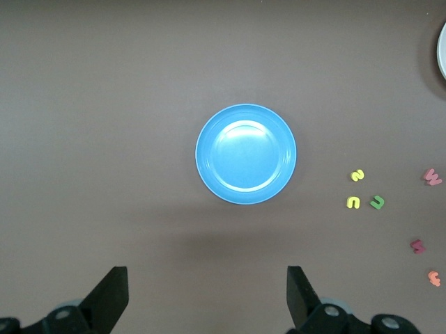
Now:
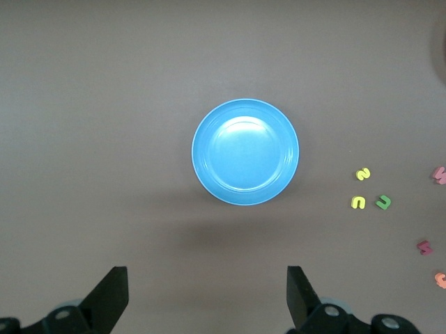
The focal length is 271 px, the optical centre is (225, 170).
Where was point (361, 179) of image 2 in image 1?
[355, 180]
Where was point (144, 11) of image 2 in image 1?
[153, 23]
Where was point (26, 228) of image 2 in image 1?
[36, 226]
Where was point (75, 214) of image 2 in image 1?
[84, 213]
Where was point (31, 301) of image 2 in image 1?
[39, 297]
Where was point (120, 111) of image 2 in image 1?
[128, 115]
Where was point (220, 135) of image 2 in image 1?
[222, 138]
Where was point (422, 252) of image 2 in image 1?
[415, 250]
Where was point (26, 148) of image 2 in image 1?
[39, 149]
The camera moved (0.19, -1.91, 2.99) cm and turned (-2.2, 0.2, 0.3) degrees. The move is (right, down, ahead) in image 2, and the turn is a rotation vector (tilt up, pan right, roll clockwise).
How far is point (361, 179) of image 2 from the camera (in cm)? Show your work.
Same point in image 1: (355, 180)
Lens distortion: small
With the camera's turn undone = (355, 180) rotated by (2.2, -0.2, -0.3) degrees = (354, 169)
Shift in y = 169 - 179 = -10 px
Pixels from centre = 169 - 170 = -1 px
Depth = (focal length * move down - pixels from centre * move ahead) / shift = (271 * (-1.91) - (-1) * 2.99) / (-10) = (-517.61 - (-2.99)) / (-10) = -514.62 / (-10) = 51.5 cm
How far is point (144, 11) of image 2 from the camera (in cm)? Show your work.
Same point in image 1: (153, 23)
Lens distortion: small
With the camera's turn undone = (153, 23) rotated by (2.2, -0.2, -0.3) degrees = (150, 9)
Shift in x = 150 - 144 = 6 px, too small to triangulate
Depth by eye ~ 49.0 cm
